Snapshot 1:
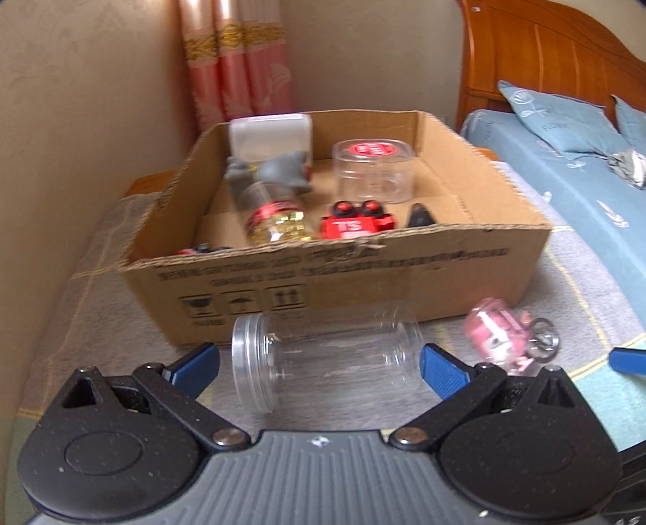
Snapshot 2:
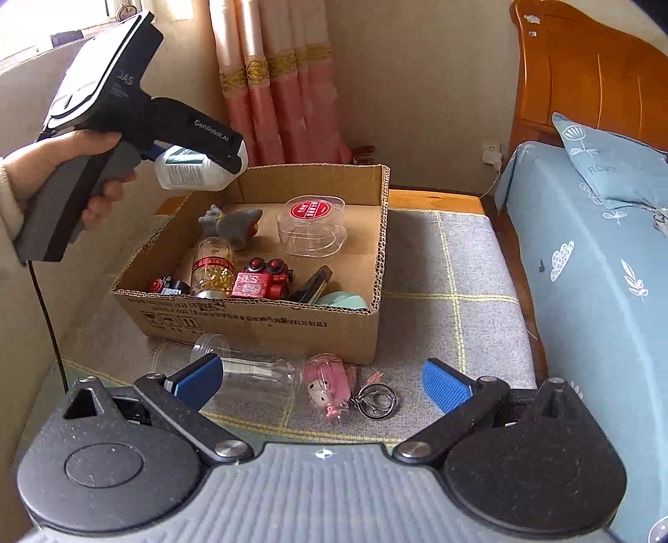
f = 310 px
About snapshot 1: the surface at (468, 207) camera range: 25.9 cm
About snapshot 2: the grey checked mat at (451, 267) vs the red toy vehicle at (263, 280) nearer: the red toy vehicle
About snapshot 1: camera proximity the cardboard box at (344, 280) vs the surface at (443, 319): the cardboard box at (344, 280)
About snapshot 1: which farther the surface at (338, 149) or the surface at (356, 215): the surface at (338, 149)
